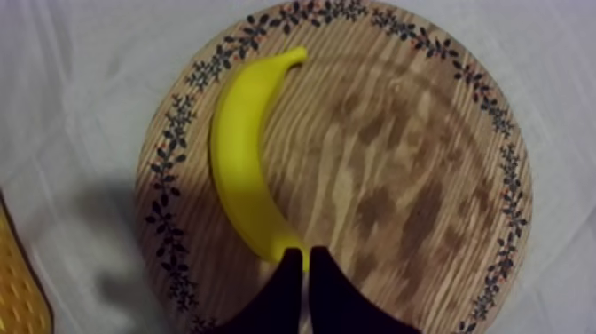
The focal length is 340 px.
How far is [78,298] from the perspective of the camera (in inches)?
9.51

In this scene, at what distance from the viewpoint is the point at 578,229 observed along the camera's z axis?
275 mm

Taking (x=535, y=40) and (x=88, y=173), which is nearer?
(x=88, y=173)

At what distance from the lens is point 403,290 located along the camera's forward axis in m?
0.258

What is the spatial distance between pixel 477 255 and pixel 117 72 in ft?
1.166

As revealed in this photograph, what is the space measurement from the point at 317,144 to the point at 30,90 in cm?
28.5

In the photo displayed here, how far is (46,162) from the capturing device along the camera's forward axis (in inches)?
9.88

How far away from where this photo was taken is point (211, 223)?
251mm

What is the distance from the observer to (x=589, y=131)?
287 millimetres

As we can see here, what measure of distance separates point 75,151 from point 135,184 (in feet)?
0.238

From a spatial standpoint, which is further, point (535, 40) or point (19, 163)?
point (535, 40)

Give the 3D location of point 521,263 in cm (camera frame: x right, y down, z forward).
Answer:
(20.9, 8.7, 26.2)

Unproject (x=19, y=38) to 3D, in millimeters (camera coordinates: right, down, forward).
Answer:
(-302, -143, 261)

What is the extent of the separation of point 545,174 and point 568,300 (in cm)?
14.7

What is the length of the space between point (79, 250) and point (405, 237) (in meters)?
0.276

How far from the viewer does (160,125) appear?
0.828 feet

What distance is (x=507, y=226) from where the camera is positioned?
265 mm

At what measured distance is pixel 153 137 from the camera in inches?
9.90

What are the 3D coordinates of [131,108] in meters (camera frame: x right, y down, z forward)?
(-0.141, -0.052, 0.266)

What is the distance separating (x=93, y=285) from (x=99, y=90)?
0.172m
